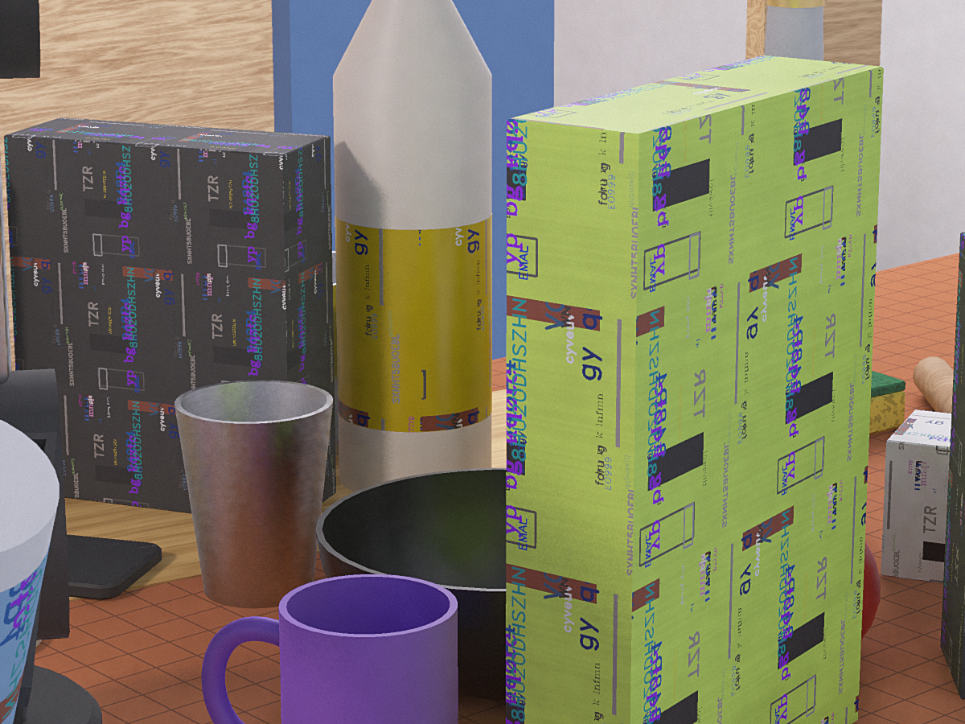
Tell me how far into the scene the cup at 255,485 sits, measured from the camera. Depth: 4.2 ft.
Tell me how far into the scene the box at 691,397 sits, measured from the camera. Depth: 3.2 ft.
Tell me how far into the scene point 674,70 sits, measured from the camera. Depth: 18.0 ft.
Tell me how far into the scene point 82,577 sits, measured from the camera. Depth: 4.3 ft.
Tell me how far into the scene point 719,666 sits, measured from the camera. Depth: 3.4 ft.
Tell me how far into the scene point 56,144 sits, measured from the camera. Depth: 4.6 ft.
